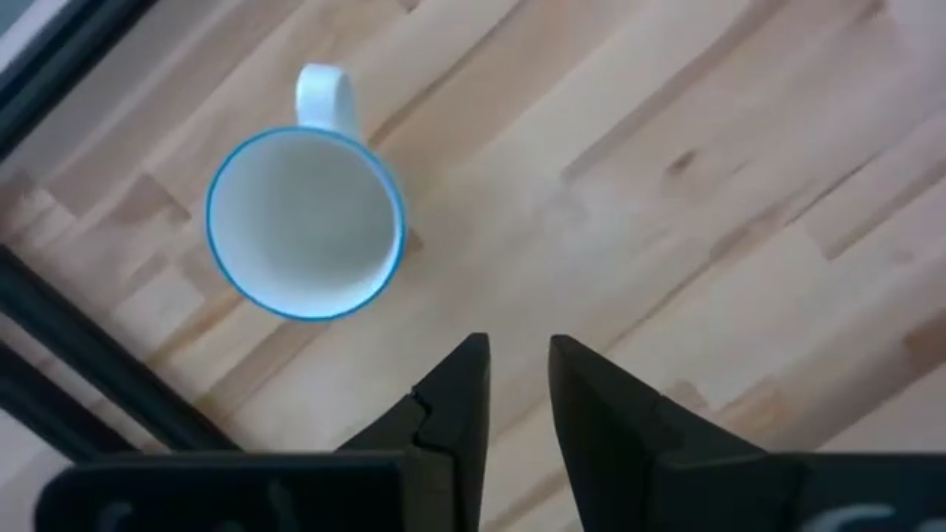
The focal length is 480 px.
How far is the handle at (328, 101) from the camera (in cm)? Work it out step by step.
Actual size ≈ 2.8 cm
Edge pixels: (328, 65), (328, 129)
Size in pixels = 129 - 65 = 64 px
Depth = focal length × actual size / size in pixels = 480 × 2.8 / 64 = 21.0 cm
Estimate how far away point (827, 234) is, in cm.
33.3
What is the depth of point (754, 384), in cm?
35.9
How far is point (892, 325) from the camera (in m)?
0.352
